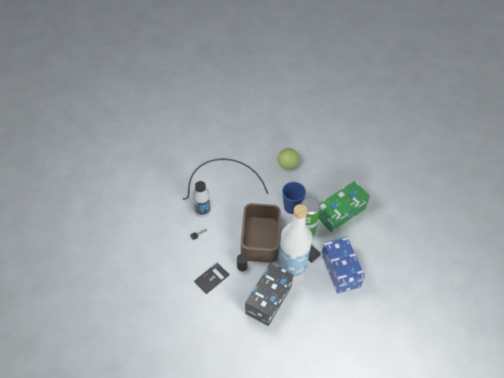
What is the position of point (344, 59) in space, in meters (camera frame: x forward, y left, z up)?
(2.043, -0.334, 0.468)

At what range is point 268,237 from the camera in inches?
62.97

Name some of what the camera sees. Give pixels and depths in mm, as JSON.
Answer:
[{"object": "cup", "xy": [293, 194], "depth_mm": 1651}, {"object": "cylinder", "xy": [242, 262], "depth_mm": 1503}]

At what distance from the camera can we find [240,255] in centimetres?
151.5

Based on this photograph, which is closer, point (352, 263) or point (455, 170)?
point (352, 263)

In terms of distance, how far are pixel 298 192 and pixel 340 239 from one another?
7.94 inches

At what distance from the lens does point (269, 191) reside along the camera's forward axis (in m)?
1.696

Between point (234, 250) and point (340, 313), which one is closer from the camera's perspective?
point (340, 313)

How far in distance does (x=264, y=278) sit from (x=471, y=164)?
2.578 ft

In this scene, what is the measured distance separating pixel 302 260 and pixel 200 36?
106.2cm

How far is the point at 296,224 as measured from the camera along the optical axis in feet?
4.345

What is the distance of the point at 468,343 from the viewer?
1428 mm

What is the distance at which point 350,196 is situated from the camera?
1604mm

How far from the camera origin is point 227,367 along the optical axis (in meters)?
1.386

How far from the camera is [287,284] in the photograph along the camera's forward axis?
4.726 ft

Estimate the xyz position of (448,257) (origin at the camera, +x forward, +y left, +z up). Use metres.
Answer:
(1.572, -0.546, -0.192)

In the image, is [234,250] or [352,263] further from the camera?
[234,250]

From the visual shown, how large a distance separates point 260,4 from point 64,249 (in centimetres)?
123.8
